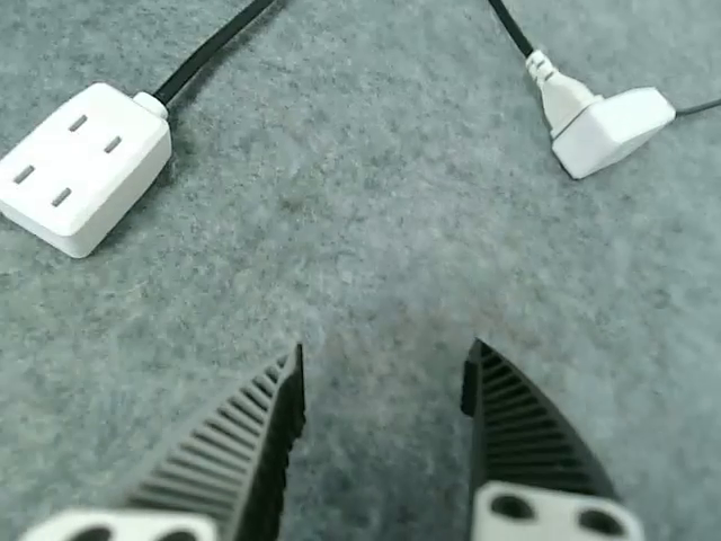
Input: The surface at (237, 521) vs the white outlet block at (79, 169): is the first one farther from the camera? Yes or no?
Output: no
Input: Say the depth of the surface at (470, 200).
Output: 18.5 cm
Input: The surface at (499, 244) and the surface at (161, 455): which of them is farther from the lens?
Output: the surface at (499, 244)
